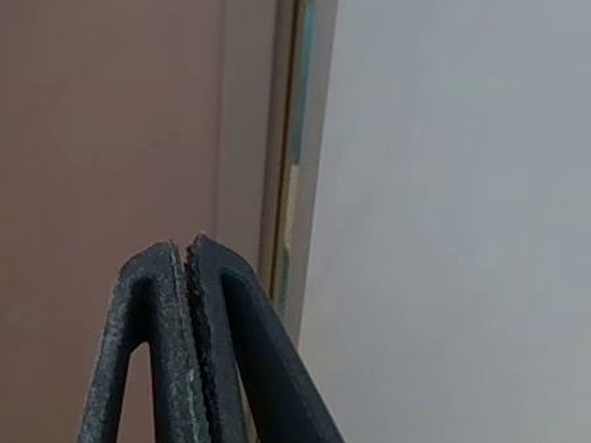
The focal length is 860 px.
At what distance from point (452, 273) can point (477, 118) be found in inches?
4.78

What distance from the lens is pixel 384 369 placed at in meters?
0.702

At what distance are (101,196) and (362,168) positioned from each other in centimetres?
20.3

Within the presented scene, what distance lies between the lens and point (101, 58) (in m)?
0.611

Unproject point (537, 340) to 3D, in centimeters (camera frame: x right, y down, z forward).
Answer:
(18.3, 9.5, 71.7)

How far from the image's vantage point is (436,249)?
0.651 metres

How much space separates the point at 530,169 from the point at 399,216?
0.090 metres

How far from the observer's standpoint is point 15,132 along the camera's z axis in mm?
622

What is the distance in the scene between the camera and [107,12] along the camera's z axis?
596 mm

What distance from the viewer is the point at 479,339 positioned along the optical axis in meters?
0.705

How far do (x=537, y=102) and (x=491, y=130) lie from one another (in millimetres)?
32

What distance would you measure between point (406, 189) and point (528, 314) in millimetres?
159

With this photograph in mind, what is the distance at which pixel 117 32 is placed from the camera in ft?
1.983

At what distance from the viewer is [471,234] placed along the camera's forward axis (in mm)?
650

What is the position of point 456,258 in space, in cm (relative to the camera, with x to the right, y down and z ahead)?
(11.2, 2.9, 65.9)

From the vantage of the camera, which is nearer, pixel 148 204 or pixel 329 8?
pixel 329 8

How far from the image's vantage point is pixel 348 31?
0.558 metres

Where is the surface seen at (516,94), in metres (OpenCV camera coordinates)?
(0.135, -0.079, 0.601)

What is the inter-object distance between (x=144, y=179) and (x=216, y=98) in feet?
0.271
